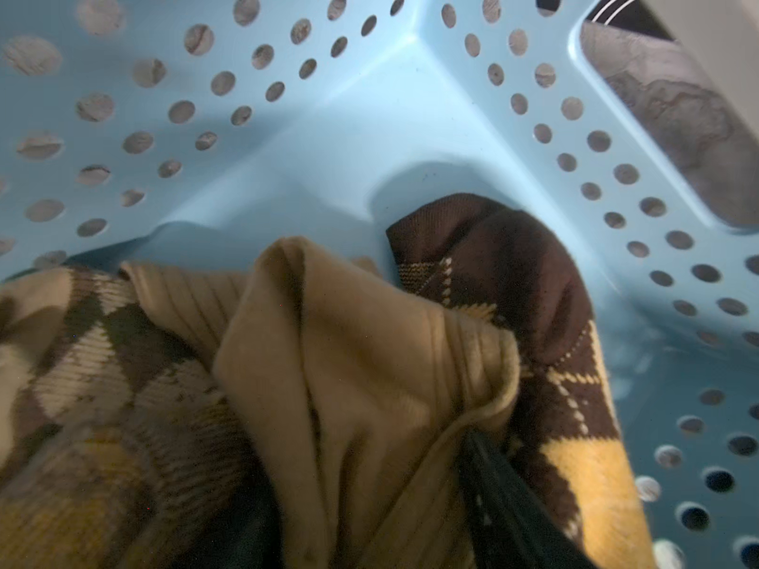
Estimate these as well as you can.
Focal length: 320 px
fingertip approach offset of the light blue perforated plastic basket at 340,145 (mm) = 82
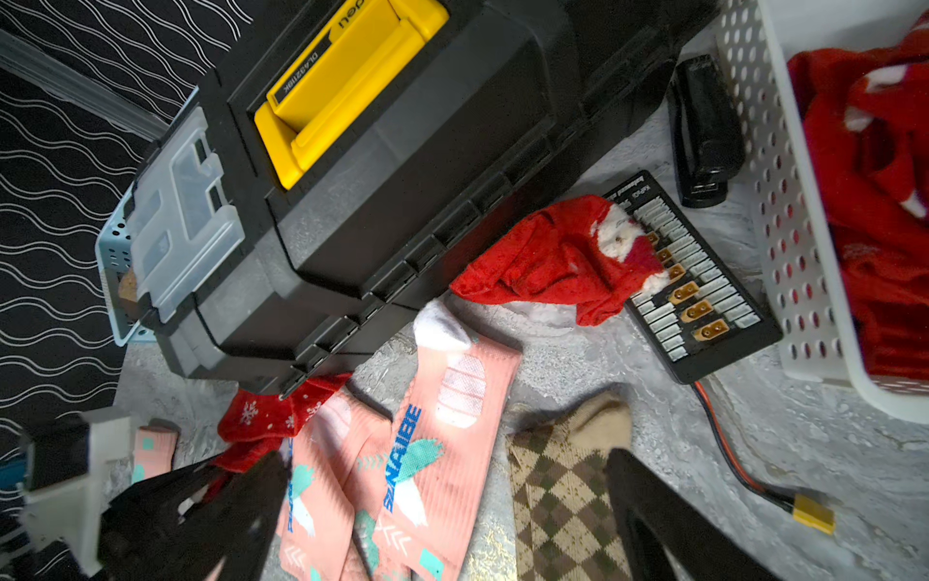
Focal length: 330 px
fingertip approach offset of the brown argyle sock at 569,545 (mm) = 71
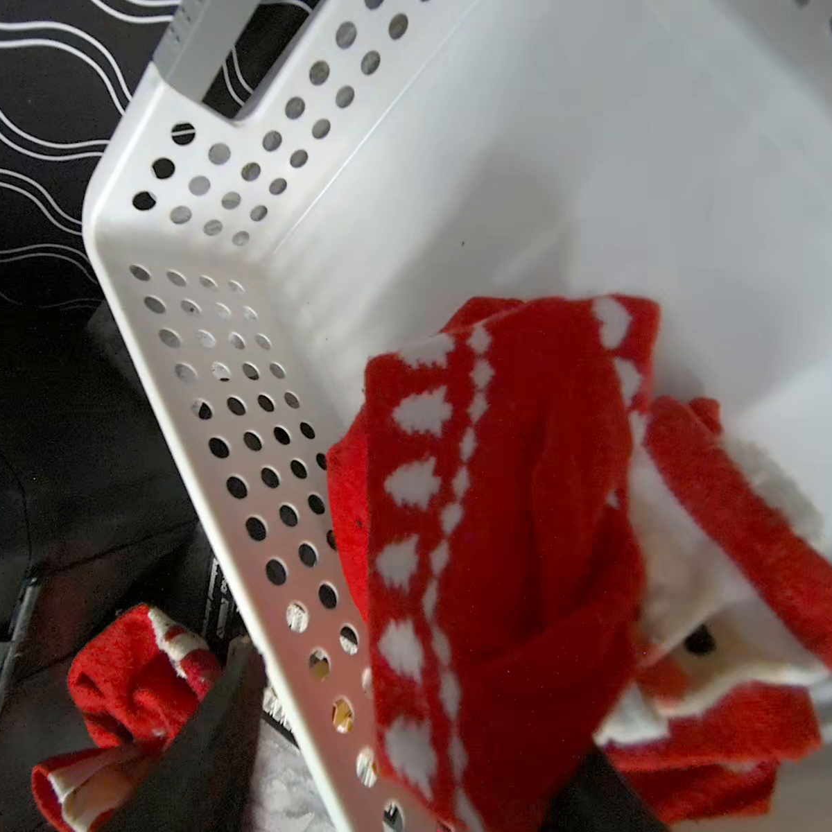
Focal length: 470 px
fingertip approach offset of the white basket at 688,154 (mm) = 102
